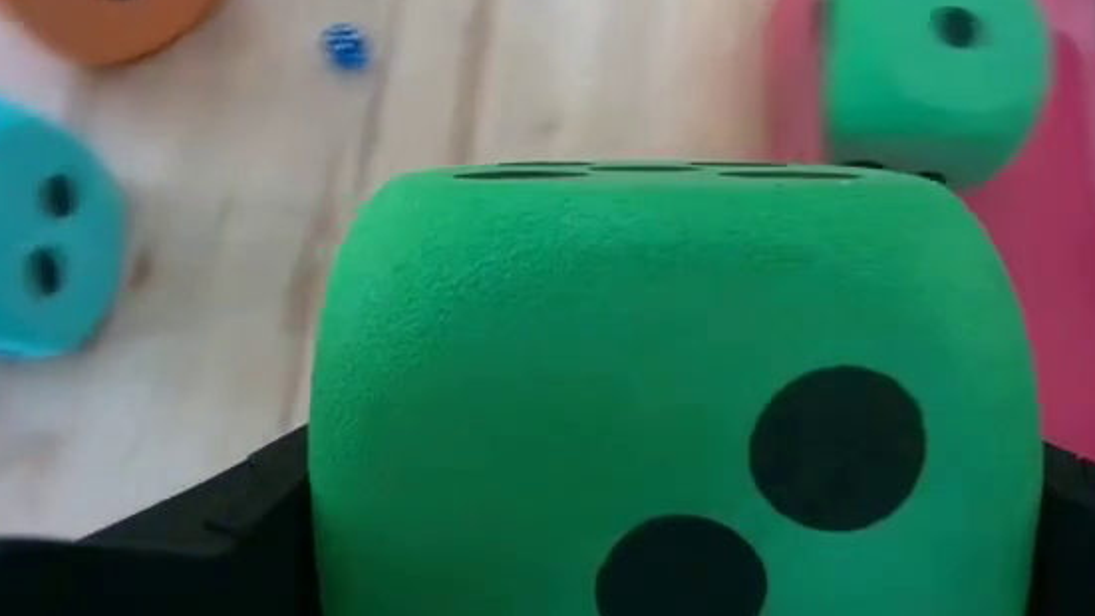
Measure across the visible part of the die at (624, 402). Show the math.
True span ~ 7.4 cm
Edges: (312, 402), (1036, 402)
Span in the image = 1036 - 312 = 724 px
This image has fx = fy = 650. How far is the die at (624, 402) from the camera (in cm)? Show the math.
Distance = focal length * true span / span in the image = 650 * 7.4 / 724 = 6.6 cm
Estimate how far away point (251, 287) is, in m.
0.27
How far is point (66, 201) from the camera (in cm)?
22.9
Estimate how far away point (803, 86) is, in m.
0.25
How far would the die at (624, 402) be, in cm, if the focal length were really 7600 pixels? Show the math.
Distance = focal length * true span / span in the image = 7600 * 7.4 / 724 = 77.7 cm
